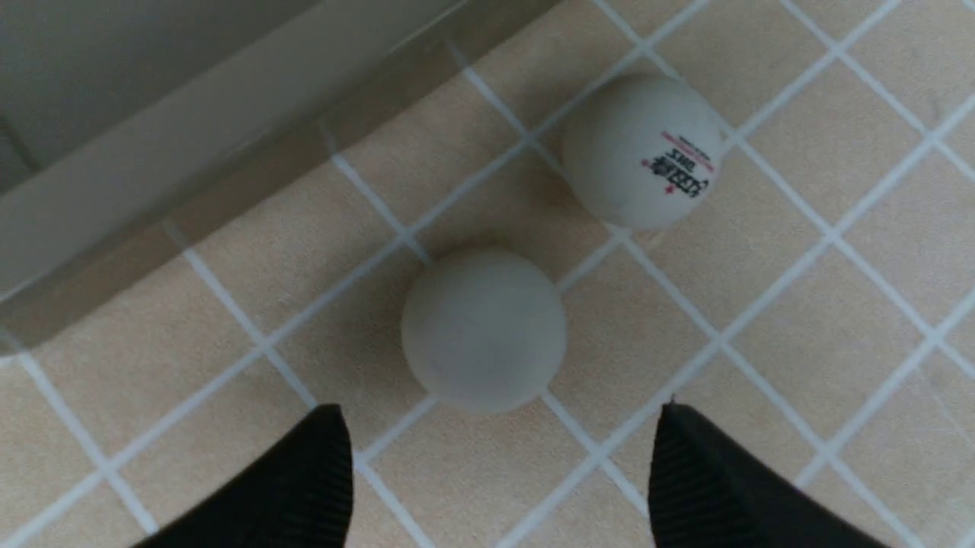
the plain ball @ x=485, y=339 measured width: 0.040 m.
